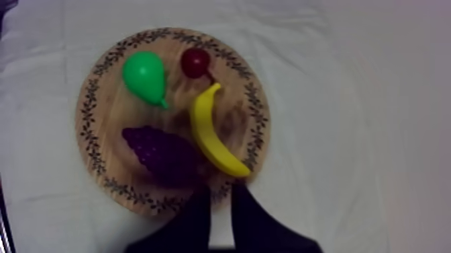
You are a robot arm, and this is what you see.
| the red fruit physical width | 1.7 in |
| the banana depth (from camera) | 14.3 in |
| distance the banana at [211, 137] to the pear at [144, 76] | 4.9 in |
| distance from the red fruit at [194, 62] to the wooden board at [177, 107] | 2.9 in |
